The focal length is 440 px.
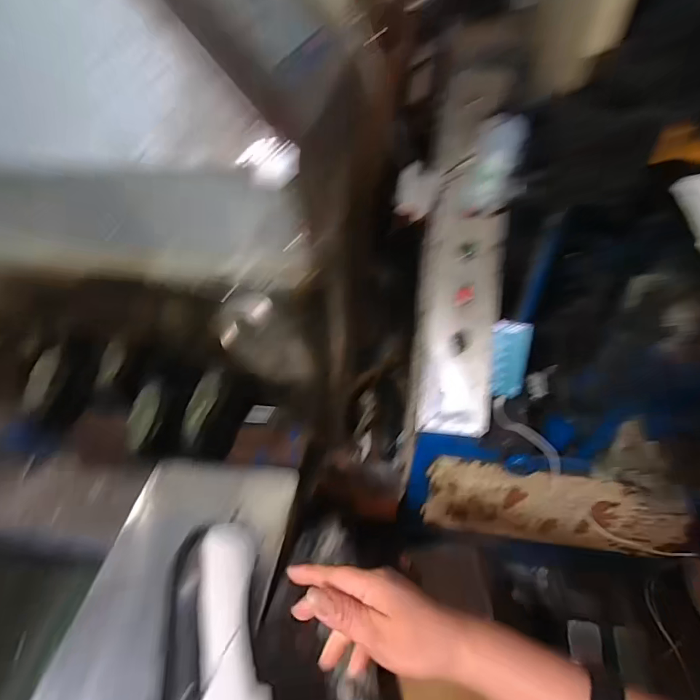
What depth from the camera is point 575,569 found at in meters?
1.117

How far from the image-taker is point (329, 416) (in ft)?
2.623

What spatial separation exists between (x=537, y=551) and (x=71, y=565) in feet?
3.614

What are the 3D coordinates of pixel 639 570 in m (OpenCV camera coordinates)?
(0.777, 0.590, 1.178)

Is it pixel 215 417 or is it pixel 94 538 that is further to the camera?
pixel 215 417

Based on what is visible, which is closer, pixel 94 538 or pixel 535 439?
pixel 94 538

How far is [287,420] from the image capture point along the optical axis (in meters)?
0.867

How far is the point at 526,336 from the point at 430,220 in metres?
0.304

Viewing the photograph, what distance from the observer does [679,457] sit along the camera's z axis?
1.982 ft

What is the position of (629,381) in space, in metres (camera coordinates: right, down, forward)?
(0.454, 0.051, 0.715)

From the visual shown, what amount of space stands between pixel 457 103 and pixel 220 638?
976 mm

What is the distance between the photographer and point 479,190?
81.9 centimetres

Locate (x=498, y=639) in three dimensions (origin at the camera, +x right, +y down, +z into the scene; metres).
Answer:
(0.108, 0.212, 0.322)

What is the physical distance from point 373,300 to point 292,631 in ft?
3.996

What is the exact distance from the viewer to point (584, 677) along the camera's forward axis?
306mm

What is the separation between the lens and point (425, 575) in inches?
45.35

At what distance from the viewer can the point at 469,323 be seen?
2.799ft

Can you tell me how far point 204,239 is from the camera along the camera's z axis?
0.517 m

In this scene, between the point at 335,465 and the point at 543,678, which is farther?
the point at 335,465

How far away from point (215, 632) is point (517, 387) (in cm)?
73.5

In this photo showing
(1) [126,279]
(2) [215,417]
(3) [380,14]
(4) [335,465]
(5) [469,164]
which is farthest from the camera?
(3) [380,14]

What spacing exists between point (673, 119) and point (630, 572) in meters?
1.127

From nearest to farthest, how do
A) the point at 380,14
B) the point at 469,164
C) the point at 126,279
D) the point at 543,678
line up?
1. the point at 543,678
2. the point at 126,279
3. the point at 469,164
4. the point at 380,14
